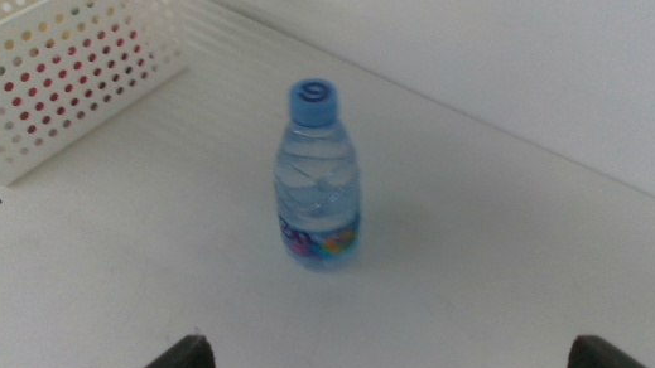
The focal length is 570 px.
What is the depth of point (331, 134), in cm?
36.7
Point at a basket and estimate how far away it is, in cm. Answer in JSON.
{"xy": [61, 58], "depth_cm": 48.3}
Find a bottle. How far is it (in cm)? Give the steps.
Location: (316, 158)
Edge pixels: (276, 175), (358, 171)
Size in pixels = √((358 - 276)² + (175 - 171)²) = 82 px
True size ≈ 5.8 cm
Depth = focal length · true size / size in pixels = 570 · 5.8 / 82 = 40.3 cm
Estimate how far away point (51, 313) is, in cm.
44.0
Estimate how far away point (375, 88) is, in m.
0.633
